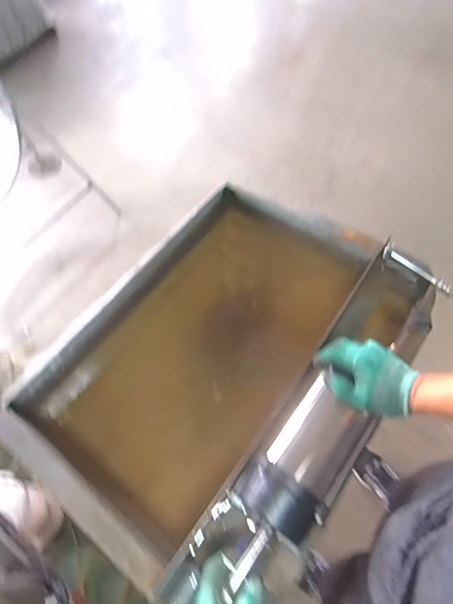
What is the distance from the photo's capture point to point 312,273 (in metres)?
0.983

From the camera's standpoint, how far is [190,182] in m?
2.027

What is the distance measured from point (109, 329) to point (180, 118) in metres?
1.822

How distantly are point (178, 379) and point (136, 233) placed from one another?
120.0cm

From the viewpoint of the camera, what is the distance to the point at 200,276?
0.933 metres

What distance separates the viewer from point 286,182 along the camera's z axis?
1907 mm

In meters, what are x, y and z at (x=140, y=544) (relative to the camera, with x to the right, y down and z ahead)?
(-0.134, 0.383, 0.609)

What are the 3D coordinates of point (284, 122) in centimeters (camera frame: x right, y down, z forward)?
(31.8, -98.6, 199.1)

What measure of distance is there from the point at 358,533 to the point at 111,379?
0.943 meters

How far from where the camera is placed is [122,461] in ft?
2.588

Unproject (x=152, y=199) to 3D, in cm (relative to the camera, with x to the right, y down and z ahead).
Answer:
(-38.2, -54.0, 195.8)

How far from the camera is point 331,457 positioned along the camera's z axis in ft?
1.741

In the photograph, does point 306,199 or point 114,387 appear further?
point 306,199

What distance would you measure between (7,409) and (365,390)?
630mm

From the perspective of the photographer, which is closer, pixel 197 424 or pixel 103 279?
pixel 197 424

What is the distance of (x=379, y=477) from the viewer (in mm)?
1199

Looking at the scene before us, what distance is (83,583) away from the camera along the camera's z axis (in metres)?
1.228

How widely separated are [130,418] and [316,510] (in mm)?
455

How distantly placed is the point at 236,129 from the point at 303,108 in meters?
0.398

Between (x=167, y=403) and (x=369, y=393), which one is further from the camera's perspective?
(x=167, y=403)

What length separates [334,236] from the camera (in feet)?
2.757

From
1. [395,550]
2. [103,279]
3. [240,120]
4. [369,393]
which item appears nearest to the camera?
[395,550]

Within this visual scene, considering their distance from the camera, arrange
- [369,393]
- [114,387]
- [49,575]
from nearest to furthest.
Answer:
[369,393]
[49,575]
[114,387]
